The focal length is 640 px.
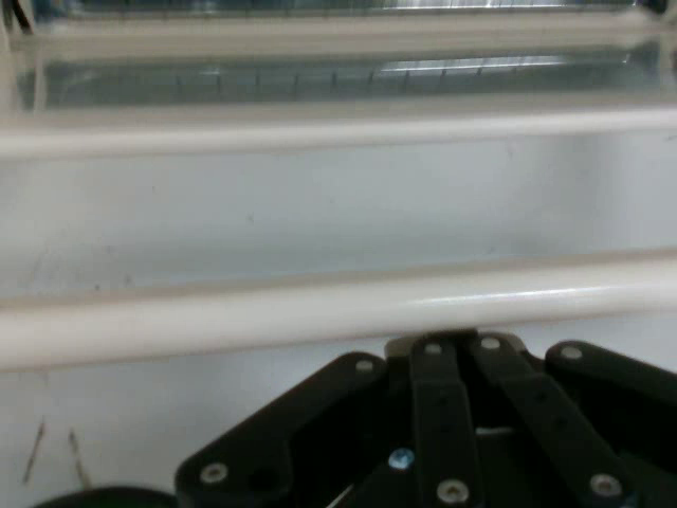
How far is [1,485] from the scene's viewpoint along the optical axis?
23.2 centimetres

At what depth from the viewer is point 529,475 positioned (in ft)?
0.348

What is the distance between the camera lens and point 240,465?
10.6 cm

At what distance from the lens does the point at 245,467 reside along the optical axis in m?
0.106

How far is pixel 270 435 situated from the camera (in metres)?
0.115

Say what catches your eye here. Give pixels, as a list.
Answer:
- handle bar (317, 311)
